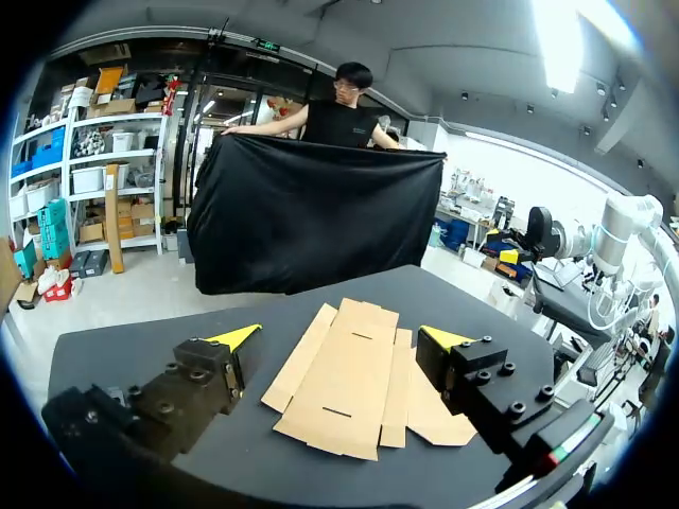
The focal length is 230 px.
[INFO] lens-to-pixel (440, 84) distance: 3.37m
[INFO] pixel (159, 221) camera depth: 1.69m
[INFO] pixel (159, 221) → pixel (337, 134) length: 1.91m
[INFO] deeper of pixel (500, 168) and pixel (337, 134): pixel (500, 168)
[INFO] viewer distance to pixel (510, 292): 1.87m
